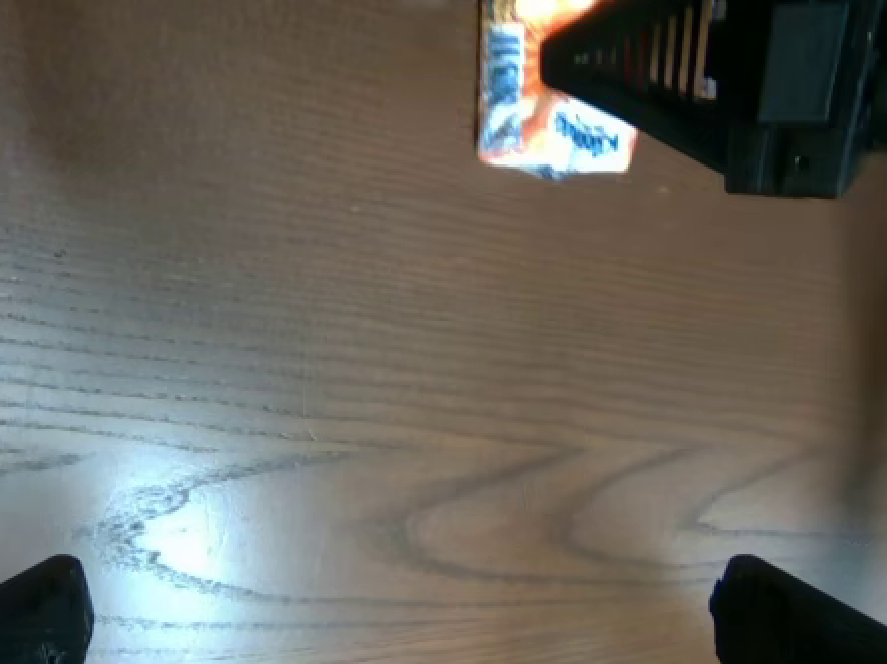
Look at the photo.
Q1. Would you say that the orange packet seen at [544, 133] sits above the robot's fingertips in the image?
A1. yes

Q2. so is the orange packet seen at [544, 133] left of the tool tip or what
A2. no

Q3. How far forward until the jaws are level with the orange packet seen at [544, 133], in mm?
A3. 187

